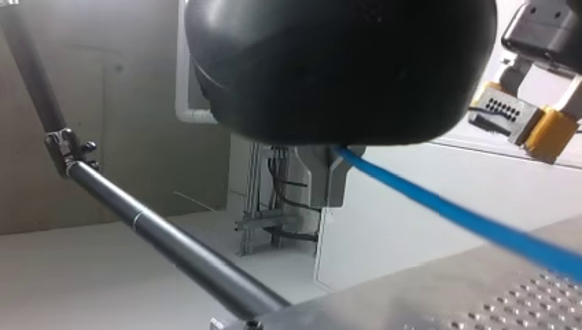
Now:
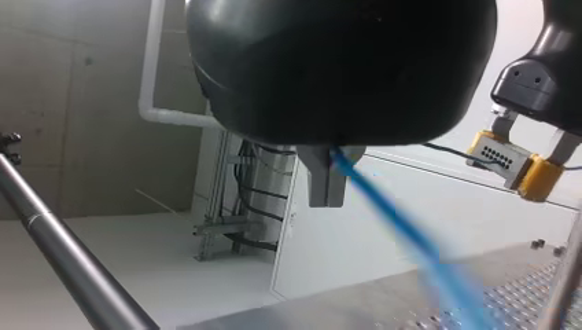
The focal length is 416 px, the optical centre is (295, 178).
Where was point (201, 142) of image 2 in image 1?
[230, 140]
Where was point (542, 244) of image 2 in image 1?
out of view
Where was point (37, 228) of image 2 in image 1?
[144, 226]
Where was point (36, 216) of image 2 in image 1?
[138, 215]
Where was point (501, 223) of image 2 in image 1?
[549, 197]
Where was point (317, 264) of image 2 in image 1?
[360, 251]
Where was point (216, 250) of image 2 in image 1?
[256, 245]
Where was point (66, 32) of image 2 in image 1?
[98, 43]
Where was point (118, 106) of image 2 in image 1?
[152, 111]
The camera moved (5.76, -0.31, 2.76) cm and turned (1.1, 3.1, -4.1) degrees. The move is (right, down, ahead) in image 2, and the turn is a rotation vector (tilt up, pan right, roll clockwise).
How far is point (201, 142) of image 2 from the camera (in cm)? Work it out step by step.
Match in image 1: (230, 140)
Lens distortion: small
Corrected for the turn = (230, 140) rotated by (-1.1, -3.1, 4.1) degrees = (210, 142)
Disparity in x = 210 − 201 = 9 px, too small to triangulate
Depth ≈ 260.3 cm
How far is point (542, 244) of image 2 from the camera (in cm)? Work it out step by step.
Match in image 1: out of view, so can't triangulate
Depth ≈ 62.7 cm
